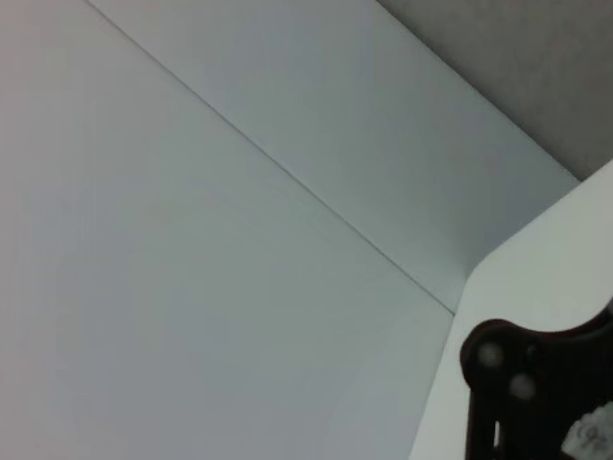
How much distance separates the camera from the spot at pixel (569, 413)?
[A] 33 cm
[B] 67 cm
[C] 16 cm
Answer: C
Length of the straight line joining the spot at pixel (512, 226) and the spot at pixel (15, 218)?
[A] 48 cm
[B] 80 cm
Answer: A
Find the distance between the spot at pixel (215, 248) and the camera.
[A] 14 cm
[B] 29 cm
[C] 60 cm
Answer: C
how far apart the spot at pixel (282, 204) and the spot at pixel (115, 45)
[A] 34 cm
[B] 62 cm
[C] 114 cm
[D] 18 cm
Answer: D
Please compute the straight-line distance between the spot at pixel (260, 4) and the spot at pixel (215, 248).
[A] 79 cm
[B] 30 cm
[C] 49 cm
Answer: B
